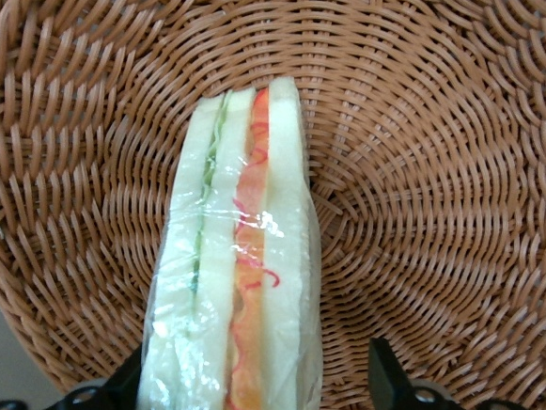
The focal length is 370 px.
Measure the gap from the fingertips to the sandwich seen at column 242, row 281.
About 0.063 meters
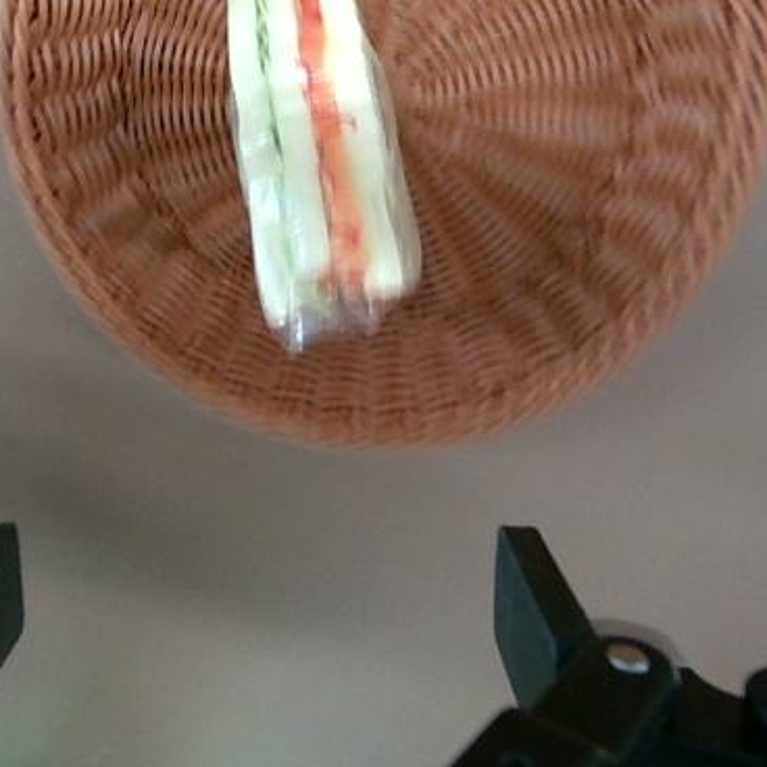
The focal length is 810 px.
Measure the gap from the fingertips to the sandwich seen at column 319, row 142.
About 0.141 meters
